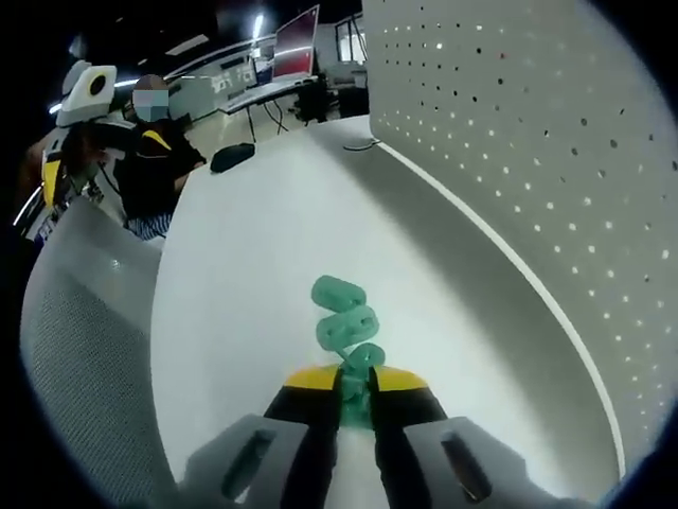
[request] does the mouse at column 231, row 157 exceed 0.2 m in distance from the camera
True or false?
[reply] true
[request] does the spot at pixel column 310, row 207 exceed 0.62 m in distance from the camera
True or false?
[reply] false
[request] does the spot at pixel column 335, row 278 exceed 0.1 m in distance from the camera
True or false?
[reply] true
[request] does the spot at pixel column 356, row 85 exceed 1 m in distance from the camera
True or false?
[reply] true
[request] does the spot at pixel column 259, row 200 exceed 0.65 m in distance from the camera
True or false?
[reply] false
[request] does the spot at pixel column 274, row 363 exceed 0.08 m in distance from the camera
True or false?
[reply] true
